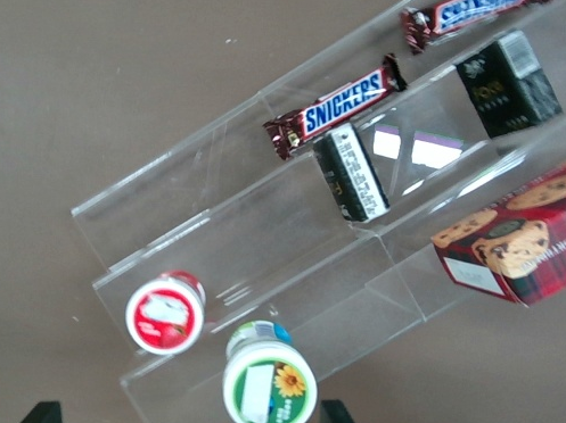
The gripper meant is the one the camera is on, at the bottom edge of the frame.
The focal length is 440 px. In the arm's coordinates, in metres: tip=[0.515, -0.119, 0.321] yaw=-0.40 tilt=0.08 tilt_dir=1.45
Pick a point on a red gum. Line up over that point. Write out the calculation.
Red gum: pixel (164, 313)
Where the gripper would land: (220, 287)
Error right in the image ≈ -0.036 m
Error up in the image ≈ 0.002 m
Image right, in the arm's axes = (cos(yaw), sin(yaw)) = (cos(-0.40), sin(-0.40)) = (0.921, -0.389)
Image up, in the arm's axes = (-sin(yaw), cos(yaw)) = (0.389, 0.921)
Move = error right × image right + error up × image up = -0.036 × (0.921, -0.389) + 0.002 × (0.389, 0.921) = (-0.032, 0.016) m
Target = tip + move = (0.515, -0.119) + (-0.032, 0.016) = (0.483, -0.103) m
Distance to move = √((-0.032)² + 0.016²) = 0.036 m
Lined up before moving (within 0.02 m)? 0.036 ≥ 0.02, so no
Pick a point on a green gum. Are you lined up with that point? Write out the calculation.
Green gum: pixel (269, 394)
Where the gripper would land: (220, 287)
Error right in the image ≈ 0.034 m
Error up in the image ≈ -0.034 m
Image right, in the arm's axes = (cos(yaw), sin(yaw)) = (cos(-0.40), sin(-0.40)) = (0.921, -0.389)
Image up, in the arm's axes = (-sin(yaw), cos(yaw)) = (0.389, 0.921)
Move = error right × image right + error up × image up = 0.034 × (0.921, -0.389) + (-0.034) × (0.389, 0.921) = (0.018, -0.045) m
Target = tip + move = (0.515, -0.119) + (0.018, -0.045) = (0.533, -0.164) m
Distance to move = √(0.018² + (-0.045)²) = 0.048 m
Lined up (within 0.02 m)? 0.048 ≥ 0.02, so no
